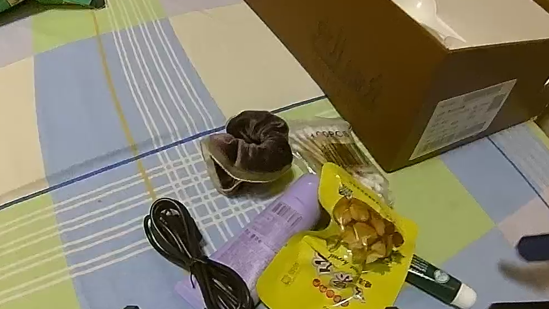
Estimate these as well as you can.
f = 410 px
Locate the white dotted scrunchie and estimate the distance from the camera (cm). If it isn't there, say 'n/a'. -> n/a
Locate the yellow snack packet and estimate the distance from the camera (cm). If it isn't there, say 'n/a'. -> column 338, row 269, 23.7 centimetres
Locate the green tube and estimate the distance from the camera (cm). If it isn't there, say 'n/a'. -> column 434, row 277, 24.4 centimetres
is the dark scrunchie thinner than 3.4 centimetres across
Return a boolean. If it isn't there, say 'n/a'. -> False
